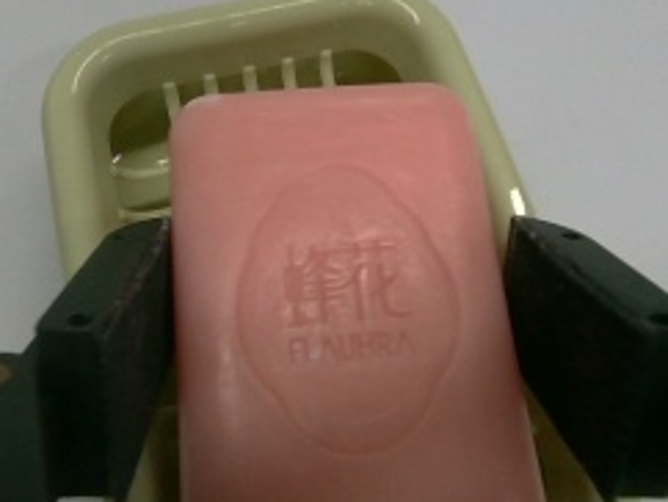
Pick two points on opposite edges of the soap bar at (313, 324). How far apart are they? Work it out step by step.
True span ≈ 4.3 cm
Edges: (178, 329), (506, 319)
Span in the image = √((506 - 178)² + (329 - 319)²) = 328 px
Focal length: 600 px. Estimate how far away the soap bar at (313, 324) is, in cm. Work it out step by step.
Distance = focal length · true span / span in the image = 600 · 4.3 / 328 = 7.9 cm
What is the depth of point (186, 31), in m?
0.12
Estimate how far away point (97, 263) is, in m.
0.08
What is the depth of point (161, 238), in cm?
8.7
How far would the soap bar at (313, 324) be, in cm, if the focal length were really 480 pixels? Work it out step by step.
Distance = focal length · true span / span in the image = 480 · 4.3 / 328 = 6.3 cm
